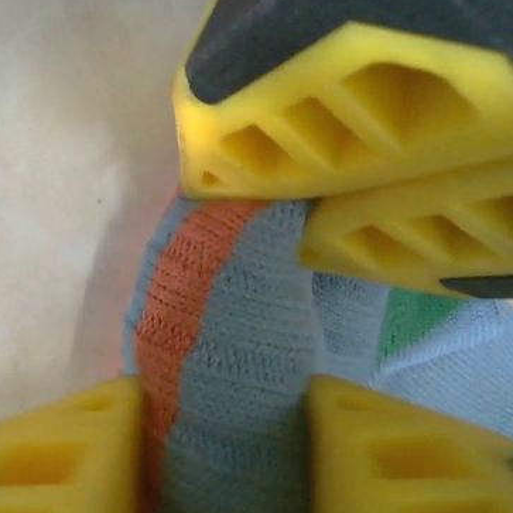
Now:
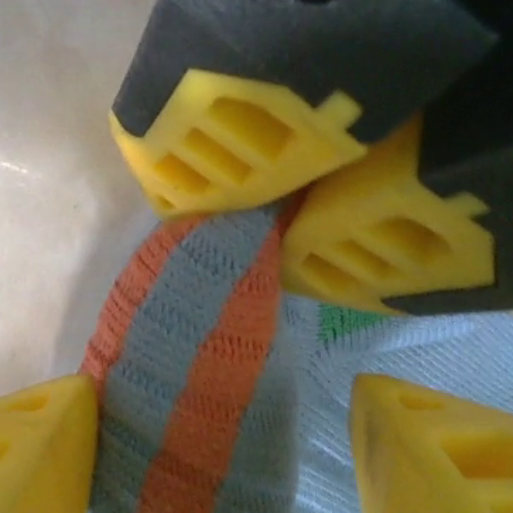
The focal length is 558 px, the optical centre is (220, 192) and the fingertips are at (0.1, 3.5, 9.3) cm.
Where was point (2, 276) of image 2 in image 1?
[10, 273]
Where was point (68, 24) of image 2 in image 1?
out of view
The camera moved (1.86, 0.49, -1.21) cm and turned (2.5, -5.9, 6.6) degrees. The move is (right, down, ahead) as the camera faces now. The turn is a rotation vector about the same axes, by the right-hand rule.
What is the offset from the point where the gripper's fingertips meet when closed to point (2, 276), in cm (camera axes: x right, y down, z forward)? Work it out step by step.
Match in image 1: (10, 273)
Lens distortion: small
Corrected for the turn = (10, 273) rotated by (-2.5, 5.9, -6.6) degrees = (84, 315)
Shift in x = 84 - 2 = 82 px
Pixels from centre = 84 - 220 = -136 px
Depth = (focal length × move right - pixels from centre × move ahead) / shift = (558 × 1.86 - (-136) × (-1.21)) / 82 = (1037.88 - 164.56) / 82 = 873.32 / 82 = 10.7 cm
Right of the camera = (x - centre x) × depth / focal length = (2 - 220) × 10.7 / 558 = -4.2 cm
Down from the camera = (y - centre y) × depth / focal length = (276 - 192) × 10.7 / 558 = 1.6 cm
From the fingertips = (right, down, depth) - fingertips = (-4.2, 1.6, 10.7) - (0.1, 3.5, 9.3) = (-4.3, -1.9, 1.4) cm
Would the fingertips close on that exact spot? no
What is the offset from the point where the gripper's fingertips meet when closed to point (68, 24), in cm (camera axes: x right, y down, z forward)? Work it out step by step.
Match in image 1: out of view, so can't triangulate
Estimated depth ≈ 11.2 cm
Right of the camera = (x - centre x) × depth / focal length = (68 - 220) × 11.2 / 558 = -3.1 cm
Down from the camera = (y - centre y) × depth / focal length = (24 - 192) × 11.2 / 558 = -3.4 cm
From the fingertips = (right, down, depth) - fingertips = (-3.1, -3.4, 11.2) - (0.1, 3.5, 9.3) = (-3.2, -6.9, 1.9) cm
Would the fingertips close on that exact spot? no
